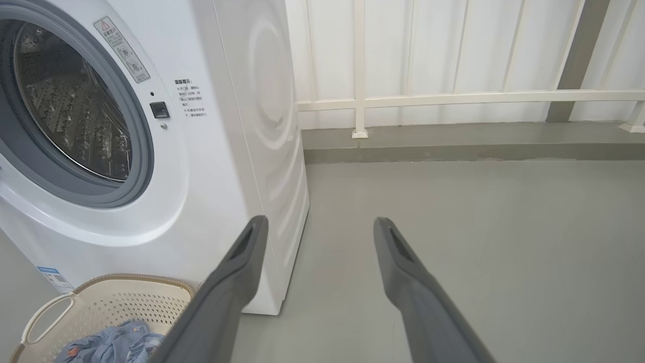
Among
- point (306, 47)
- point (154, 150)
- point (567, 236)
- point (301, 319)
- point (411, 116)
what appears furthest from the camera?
point (411, 116)

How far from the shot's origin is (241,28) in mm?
372

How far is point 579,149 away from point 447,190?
22.65 inches

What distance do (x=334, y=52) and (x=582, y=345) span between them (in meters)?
1.093

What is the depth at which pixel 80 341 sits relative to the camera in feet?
1.502

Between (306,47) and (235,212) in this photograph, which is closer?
(235,212)

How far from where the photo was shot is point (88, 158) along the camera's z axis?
0.505 m

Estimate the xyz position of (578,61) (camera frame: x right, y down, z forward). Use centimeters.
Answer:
(97.8, -45.8, 101.3)

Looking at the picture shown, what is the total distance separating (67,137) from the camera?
49.4 centimetres

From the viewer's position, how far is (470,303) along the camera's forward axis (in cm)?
56.1

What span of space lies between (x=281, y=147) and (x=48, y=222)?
472mm

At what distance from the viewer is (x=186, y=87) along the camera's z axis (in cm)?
30.9

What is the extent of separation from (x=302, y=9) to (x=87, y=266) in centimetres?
103.8

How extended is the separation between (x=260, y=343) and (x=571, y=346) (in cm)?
56.4

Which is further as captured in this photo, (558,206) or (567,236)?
(558,206)

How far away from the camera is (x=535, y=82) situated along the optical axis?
106.6 cm

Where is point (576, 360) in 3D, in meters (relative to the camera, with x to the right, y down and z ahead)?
(0.433, 0.305, 0.448)

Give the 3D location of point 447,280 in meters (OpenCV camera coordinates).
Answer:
(0.279, 0.222, 0.613)

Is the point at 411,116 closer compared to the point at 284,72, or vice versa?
the point at 284,72

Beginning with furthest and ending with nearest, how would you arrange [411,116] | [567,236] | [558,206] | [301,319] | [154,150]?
[411,116] → [558,206] → [567,236] → [301,319] → [154,150]

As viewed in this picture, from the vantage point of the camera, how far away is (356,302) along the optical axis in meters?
0.582

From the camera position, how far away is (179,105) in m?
0.320

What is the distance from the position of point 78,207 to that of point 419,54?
114.2 centimetres
